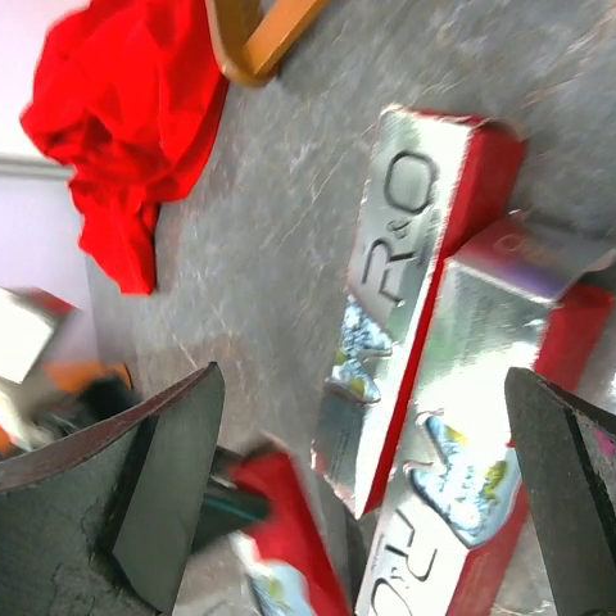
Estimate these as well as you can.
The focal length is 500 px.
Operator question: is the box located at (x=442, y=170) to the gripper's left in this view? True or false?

false

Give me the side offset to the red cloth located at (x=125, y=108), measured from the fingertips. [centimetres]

left by 21 centimetres

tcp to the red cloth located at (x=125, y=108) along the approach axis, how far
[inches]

13 inches

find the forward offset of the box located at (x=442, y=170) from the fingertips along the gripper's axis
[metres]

0.08 metres

